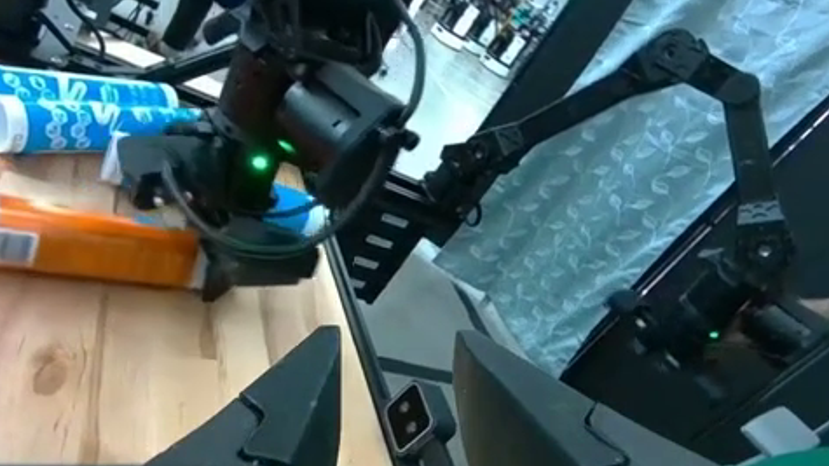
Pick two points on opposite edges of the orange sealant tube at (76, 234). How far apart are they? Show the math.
Physical size ≈ 4.6 cm
Opposite edges: (71, 274), (80, 212)
Apparent size = √((80 - 71)² + (274 - 212)²) = 63 px
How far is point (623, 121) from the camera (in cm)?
224.6
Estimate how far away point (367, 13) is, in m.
0.366
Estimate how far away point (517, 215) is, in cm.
257.0
